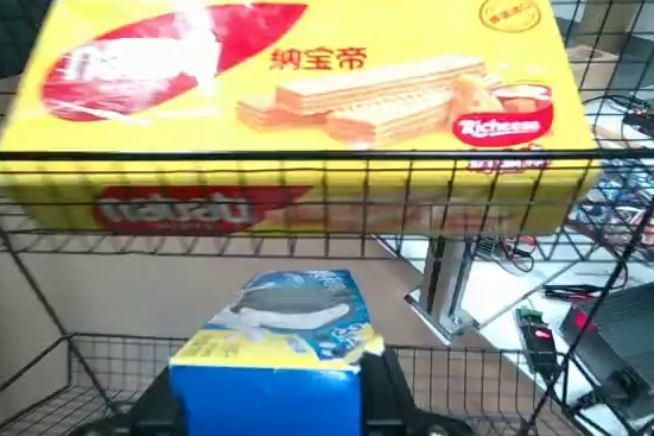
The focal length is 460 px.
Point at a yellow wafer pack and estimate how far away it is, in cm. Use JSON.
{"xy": [411, 69], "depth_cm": 16.0}
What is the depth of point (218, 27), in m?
0.177
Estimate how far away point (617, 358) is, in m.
0.478
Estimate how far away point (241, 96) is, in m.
0.160
